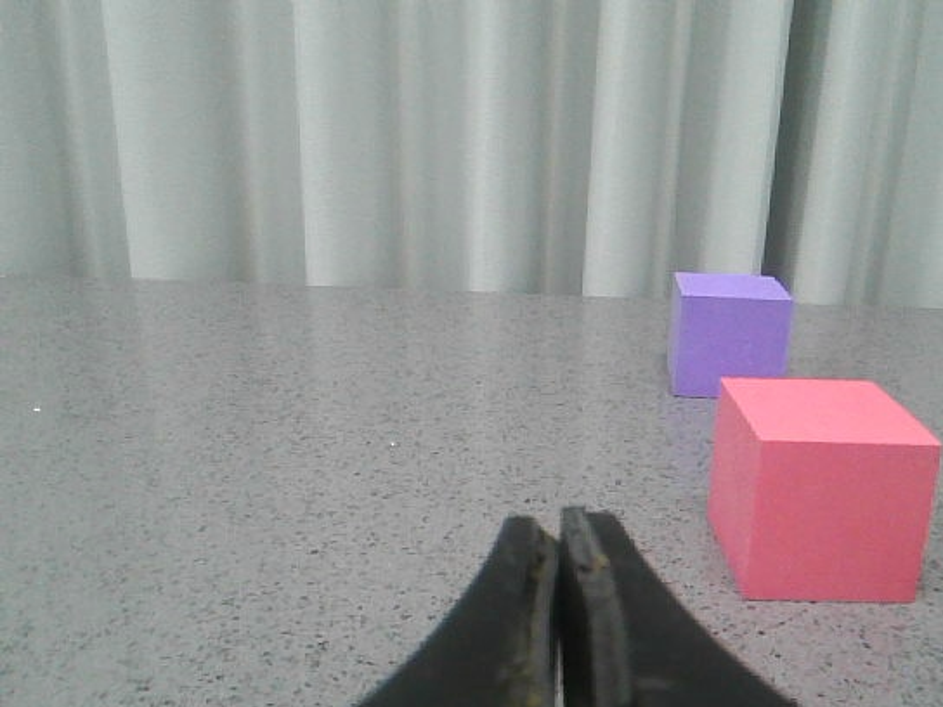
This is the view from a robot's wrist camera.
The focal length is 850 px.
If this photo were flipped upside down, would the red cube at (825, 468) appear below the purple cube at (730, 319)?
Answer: no
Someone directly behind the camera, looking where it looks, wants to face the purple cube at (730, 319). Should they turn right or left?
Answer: right
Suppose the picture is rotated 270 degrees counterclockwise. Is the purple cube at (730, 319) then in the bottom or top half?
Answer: bottom
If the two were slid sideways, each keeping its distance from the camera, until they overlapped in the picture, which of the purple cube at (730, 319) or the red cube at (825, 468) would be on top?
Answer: the red cube
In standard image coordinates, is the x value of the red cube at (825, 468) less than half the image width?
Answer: no
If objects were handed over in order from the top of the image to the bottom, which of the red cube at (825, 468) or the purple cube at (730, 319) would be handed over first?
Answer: the purple cube
